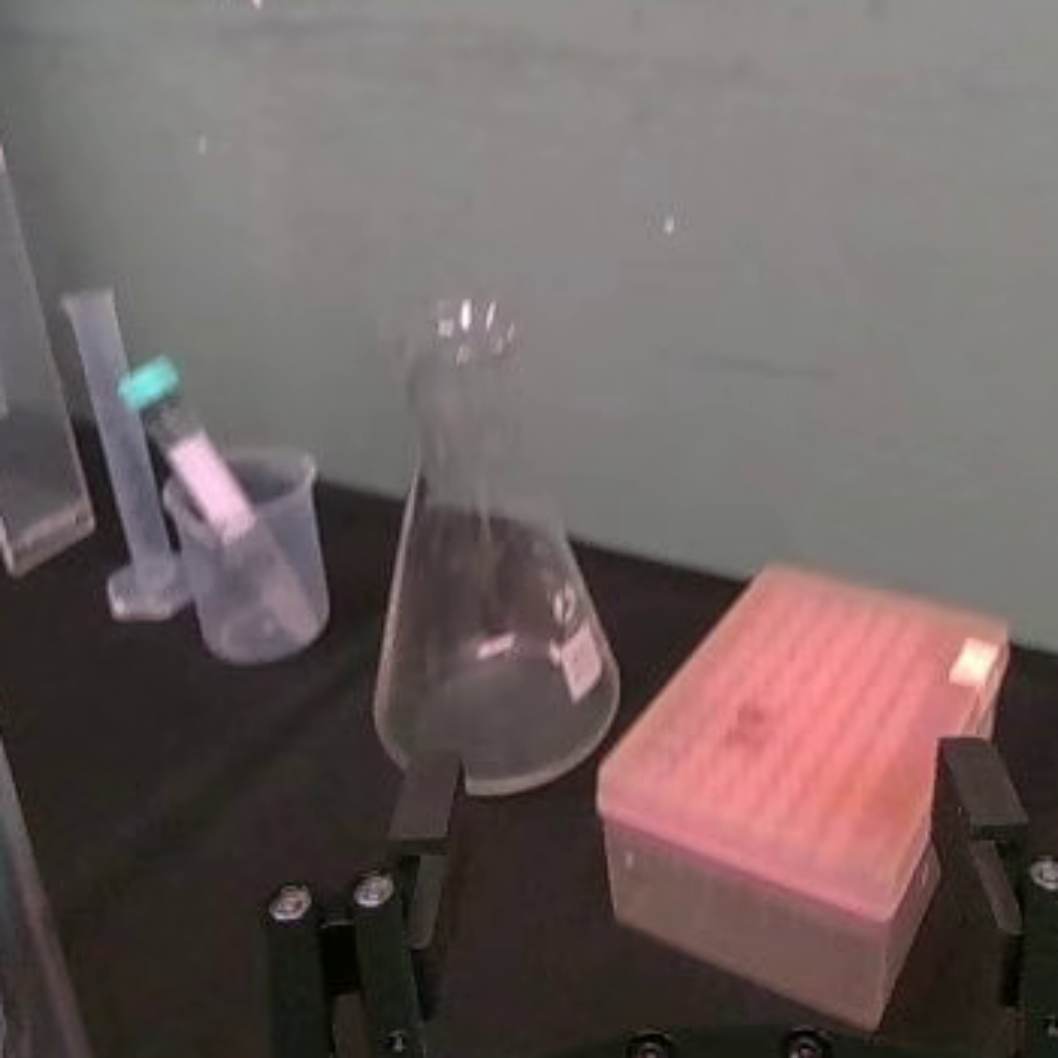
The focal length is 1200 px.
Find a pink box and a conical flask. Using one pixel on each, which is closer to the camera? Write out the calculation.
Pink box: at (763, 799), depth ≈ 30.4 cm
Conical flask: at (494, 672), depth ≈ 37.1 cm
Compare the depths: 30.4 < 37.1
Closer to the camera: pink box
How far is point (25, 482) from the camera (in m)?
0.513
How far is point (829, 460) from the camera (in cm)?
73.5
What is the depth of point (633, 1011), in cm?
30.9
